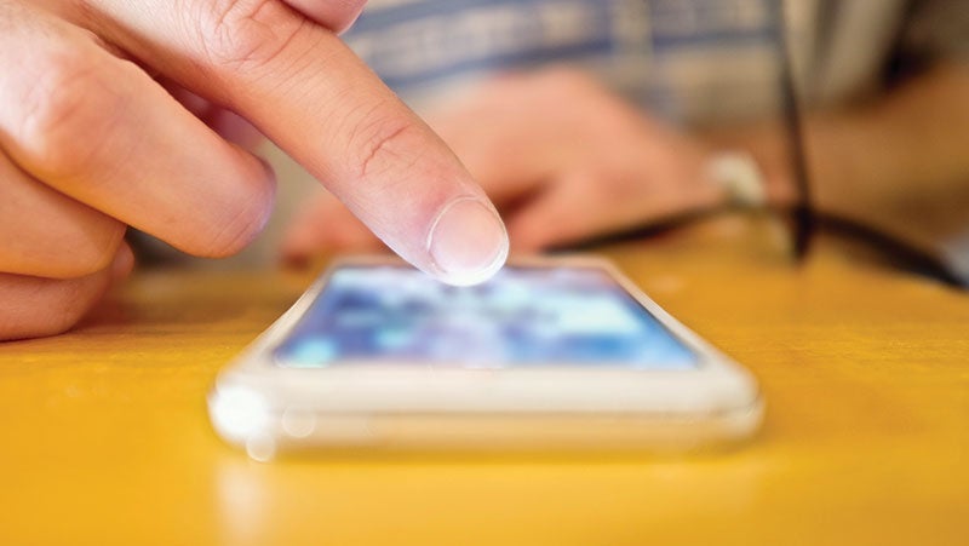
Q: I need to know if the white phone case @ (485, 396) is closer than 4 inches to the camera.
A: no
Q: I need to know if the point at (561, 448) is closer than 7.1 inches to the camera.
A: yes
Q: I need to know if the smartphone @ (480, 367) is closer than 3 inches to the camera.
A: no
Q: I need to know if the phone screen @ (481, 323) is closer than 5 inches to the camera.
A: no
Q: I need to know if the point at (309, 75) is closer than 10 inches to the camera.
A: yes
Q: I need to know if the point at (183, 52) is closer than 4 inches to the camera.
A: no
